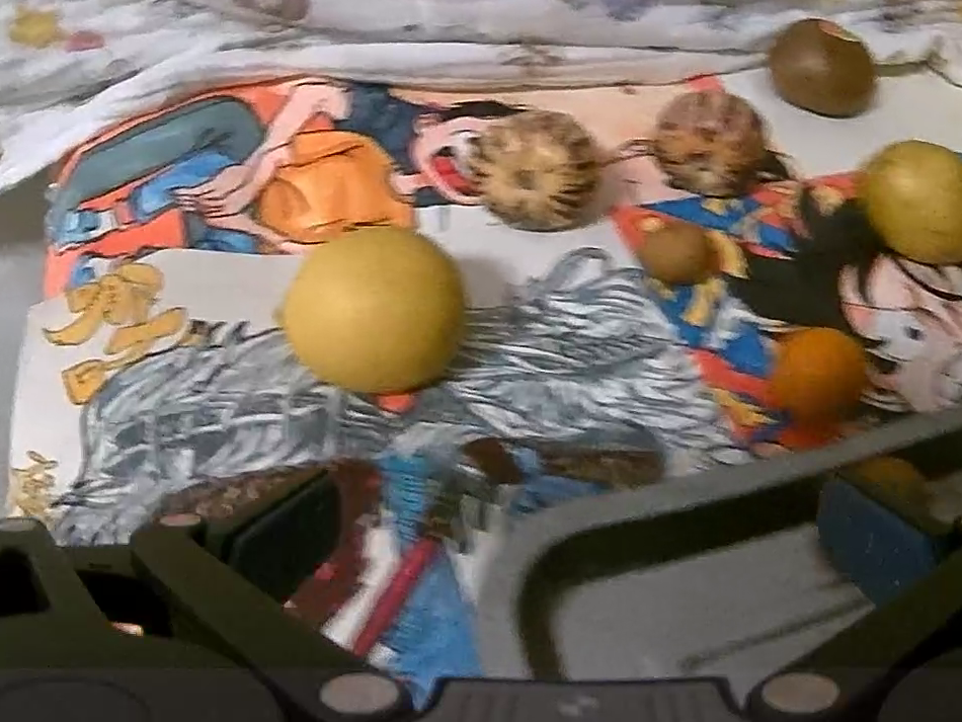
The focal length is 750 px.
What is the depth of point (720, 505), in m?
0.22
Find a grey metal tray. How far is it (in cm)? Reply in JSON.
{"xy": [777, 594], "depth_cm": 20.7}
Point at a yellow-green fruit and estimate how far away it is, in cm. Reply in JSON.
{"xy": [931, 202], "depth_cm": 29.8}
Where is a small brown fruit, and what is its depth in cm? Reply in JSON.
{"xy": [675, 252], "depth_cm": 29.6}
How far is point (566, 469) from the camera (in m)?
0.24
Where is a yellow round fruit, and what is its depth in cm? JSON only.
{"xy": [374, 308], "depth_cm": 23.0}
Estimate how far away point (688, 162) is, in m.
0.33
